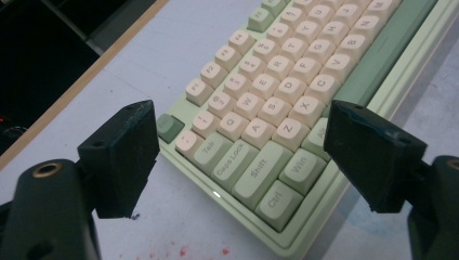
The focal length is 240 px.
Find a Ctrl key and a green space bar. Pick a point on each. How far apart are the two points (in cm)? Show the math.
Ctrl key: at (280, 200), depth ≈ 12.4 cm
Green space bar: at (361, 86), depth ≈ 14.0 cm
Offset in the image plane ≈ 8.2 cm
Depth offset = 14.0 - 12.4 = 1.6 cm
Total distance = sqrt(offset in the image plane^2 + depth offset^2) = sqrt(8.2^2 + 1.6^2) = 8.4 cm
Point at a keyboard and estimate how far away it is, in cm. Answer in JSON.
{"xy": [316, 51], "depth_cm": 16.5}
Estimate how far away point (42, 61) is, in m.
1.31
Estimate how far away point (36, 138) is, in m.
0.34
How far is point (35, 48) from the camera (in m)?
1.27
